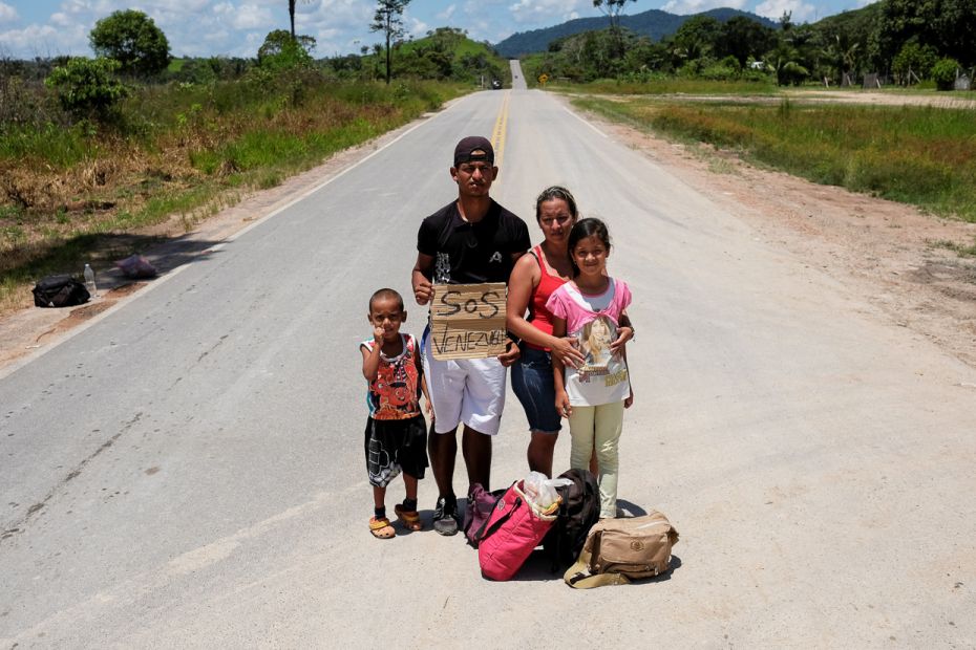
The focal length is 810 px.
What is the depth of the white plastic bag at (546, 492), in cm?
377.5
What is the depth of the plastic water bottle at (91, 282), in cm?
911.7
